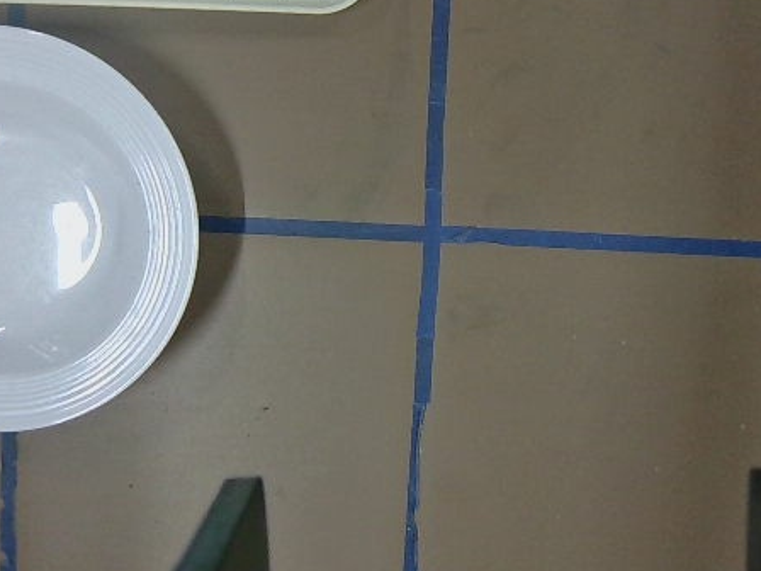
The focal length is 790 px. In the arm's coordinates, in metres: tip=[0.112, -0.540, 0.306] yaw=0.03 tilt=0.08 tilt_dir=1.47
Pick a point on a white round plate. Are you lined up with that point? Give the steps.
White round plate: pixel (50, 218)
Spot straight below the gripper: (461, 294)
Gap right in the picture ≈ -0.239 m
Gap up in the picture ≈ 0.050 m
Picture right, in the arm's axes = (cos(yaw), sin(yaw)) = (cos(0.03), sin(0.03)) = (1.000, 0.030)
Picture up, in the arm's axes = (-sin(yaw), cos(yaw)) = (-0.030, 1.000)
Move = gap right · picture right + gap up · picture up = -0.239 · (1.000, 0.030) + 0.050 · (-0.030, 1.000) = (-0.240, 0.043) m
New position = tip + move = (0.112, -0.540) + (-0.240, 0.043) = (-0.128, -0.497) m
Distance to move = √((-0.240)² + 0.043²) = 0.244 m
Lined up (within 0.02 m)? 0.244 ≥ 0.02, so no
